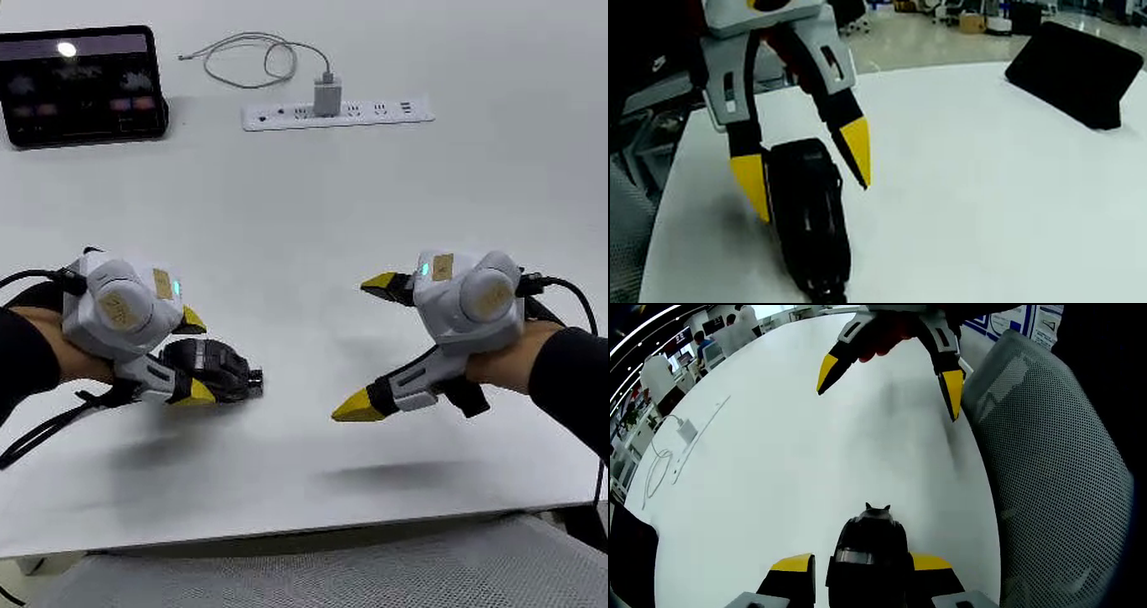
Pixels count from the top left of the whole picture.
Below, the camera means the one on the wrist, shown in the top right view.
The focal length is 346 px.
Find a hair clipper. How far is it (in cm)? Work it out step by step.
Pixel: (809, 222)
Opposite edges: (774, 229), (843, 219)
Size in pixels = sqrt((843 - 774)^2 + (229 - 219)^2) = 70 px
Physical size: about 4.6 cm
Distance = focal length * physical size / size in pixels = 346 * 4.6 / 70 = 22.7 cm
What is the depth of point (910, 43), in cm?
355.3
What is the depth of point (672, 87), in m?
0.93
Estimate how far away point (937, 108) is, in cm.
46.9
